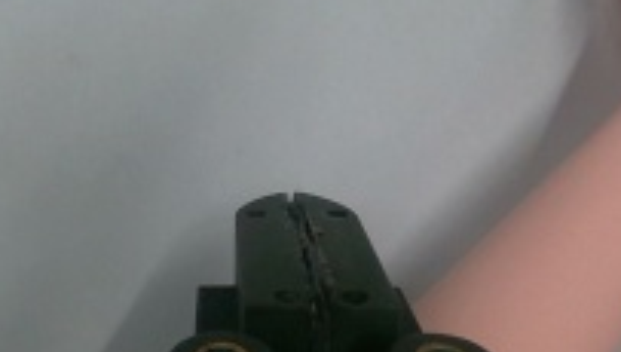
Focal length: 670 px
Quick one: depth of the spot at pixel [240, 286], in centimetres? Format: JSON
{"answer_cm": 8.1}
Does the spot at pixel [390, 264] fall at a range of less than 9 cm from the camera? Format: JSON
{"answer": false}
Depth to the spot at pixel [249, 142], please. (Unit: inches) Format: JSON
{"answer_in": 5.2}
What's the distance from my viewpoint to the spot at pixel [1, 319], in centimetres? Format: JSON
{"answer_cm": 11.6}
